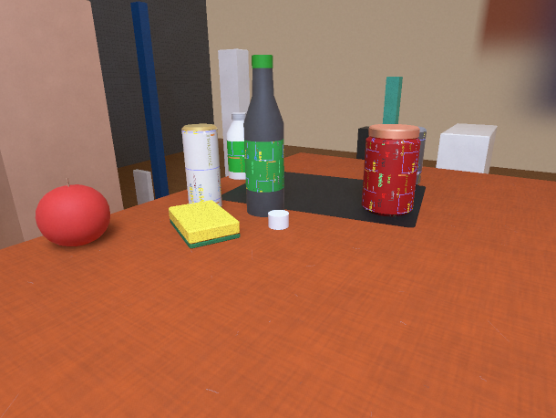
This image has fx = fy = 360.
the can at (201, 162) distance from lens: 21 in
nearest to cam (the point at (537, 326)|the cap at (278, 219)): the point at (537, 326)
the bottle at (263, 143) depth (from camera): 20 in
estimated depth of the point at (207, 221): 19 in
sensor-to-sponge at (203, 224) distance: 18 in
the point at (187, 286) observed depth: 15 in
